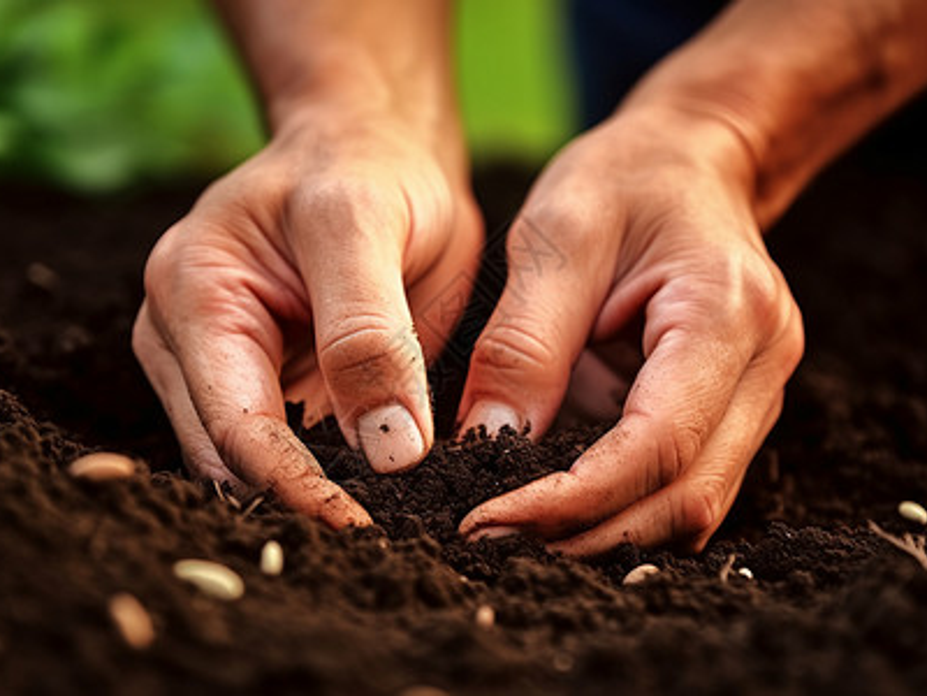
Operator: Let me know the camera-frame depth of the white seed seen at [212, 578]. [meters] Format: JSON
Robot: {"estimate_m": 0.333}
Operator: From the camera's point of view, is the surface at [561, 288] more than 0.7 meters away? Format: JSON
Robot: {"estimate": false}
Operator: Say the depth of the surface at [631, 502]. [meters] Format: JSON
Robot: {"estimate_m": 0.397}
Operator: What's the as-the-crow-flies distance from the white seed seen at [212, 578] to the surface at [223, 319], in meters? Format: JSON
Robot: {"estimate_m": 0.101}
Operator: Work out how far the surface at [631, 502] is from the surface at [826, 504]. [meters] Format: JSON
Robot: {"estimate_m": 0.082}
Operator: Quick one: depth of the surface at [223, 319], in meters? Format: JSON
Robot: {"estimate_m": 0.419}
